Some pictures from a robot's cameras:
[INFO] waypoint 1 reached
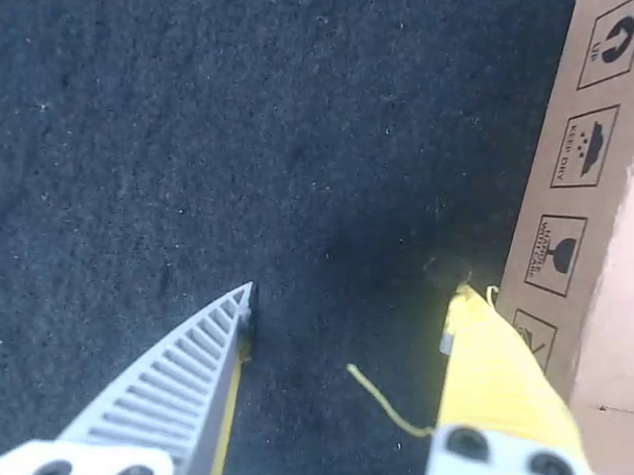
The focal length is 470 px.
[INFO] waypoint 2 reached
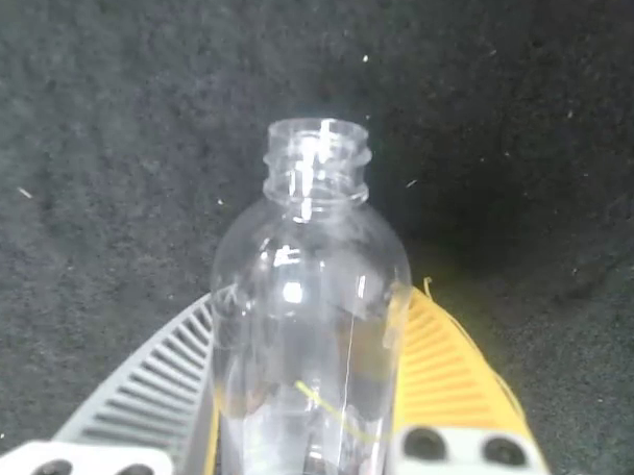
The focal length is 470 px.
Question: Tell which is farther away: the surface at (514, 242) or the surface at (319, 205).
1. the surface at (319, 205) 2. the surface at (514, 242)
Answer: 2

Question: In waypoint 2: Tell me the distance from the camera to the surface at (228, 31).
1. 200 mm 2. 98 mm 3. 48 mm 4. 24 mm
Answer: 2

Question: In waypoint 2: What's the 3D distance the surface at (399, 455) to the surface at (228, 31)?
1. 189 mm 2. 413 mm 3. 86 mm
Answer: 3

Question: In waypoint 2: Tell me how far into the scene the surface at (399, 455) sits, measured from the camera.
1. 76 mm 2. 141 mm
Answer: 1

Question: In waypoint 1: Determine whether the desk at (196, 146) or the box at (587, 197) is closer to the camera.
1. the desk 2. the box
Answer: 2

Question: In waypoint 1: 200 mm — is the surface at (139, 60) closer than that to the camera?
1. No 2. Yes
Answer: 2

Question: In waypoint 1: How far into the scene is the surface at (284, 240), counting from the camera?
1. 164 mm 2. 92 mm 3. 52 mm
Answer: 1

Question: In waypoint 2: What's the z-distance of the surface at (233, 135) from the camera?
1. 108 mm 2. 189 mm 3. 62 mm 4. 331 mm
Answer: 1

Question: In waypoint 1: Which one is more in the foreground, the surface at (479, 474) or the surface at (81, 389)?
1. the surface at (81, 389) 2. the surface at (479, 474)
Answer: 2

